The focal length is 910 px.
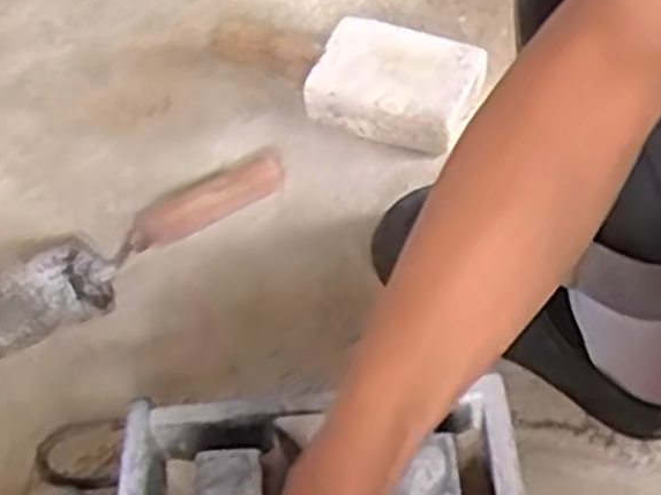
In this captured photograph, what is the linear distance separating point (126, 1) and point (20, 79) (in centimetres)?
13.7

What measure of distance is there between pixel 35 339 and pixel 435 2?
20.04 inches

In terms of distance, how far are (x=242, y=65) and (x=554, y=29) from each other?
0.492 m

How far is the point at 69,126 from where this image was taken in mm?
857

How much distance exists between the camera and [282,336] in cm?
73.6

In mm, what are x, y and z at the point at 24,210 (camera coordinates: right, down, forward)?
(-256, -34, 796)

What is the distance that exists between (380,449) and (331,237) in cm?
39.8

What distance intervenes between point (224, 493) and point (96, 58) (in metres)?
0.515

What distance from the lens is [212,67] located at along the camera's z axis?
867 mm

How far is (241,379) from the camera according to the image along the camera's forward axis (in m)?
0.720

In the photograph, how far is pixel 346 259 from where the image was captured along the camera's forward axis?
2.500ft

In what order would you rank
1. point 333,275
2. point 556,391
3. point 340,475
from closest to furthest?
point 340,475
point 556,391
point 333,275

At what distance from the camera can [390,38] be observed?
2.687ft

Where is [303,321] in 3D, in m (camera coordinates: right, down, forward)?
(-0.020, 0.057, 0.740)

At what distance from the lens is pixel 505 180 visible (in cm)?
38.3

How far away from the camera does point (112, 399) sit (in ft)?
2.344

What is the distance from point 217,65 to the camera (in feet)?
2.837

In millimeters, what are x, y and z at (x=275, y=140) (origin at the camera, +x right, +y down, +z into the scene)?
(-49, -98, 823)

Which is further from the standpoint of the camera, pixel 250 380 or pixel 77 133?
pixel 77 133

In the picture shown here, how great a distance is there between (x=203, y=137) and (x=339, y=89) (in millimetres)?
136

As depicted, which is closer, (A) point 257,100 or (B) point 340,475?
(B) point 340,475

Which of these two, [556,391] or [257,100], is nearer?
[556,391]

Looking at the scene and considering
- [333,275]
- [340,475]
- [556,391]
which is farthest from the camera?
[333,275]
